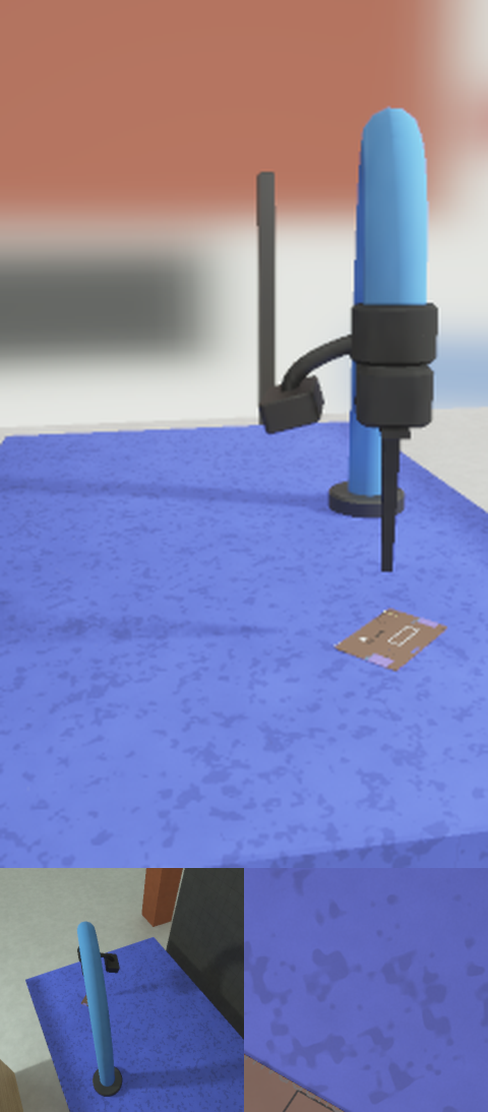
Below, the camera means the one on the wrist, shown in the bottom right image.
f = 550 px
What is the true 3D distance from the point at <439, 1086> to the point at <337, 1058>? The distance separating the point at <439, 1086> and the point at <337, 1058> is roughly 3.6 centimetres.
For this image, determine the depth of the point at <337, 1058>. The estimated depth of the point at <337, 1058> from the camera is 18.0 centimetres.
Between the point at <325, 1105> and the point at <422, 964>, how far is it? The actual distance between the point at <422, 964> and the point at <325, 1105> is close to 5.5 centimetres.
What's the camera depth reading for the point at <325, 1105>? The point at <325, 1105> lies at roughly 18.1 centimetres from the camera.
What's the distance to the point at <422, 964> from the camera position? From where the picture was taken, the point at <422, 964> is about 18.1 centimetres away.
Find the depth of the point at <439, 1086>. The z-distance from the camera to the point at <439, 1086> is 19.0 centimetres.
Estimate depth: the point at <317, 1003>. The point at <317, 1003> lies at roughly 17.5 centimetres from the camera.
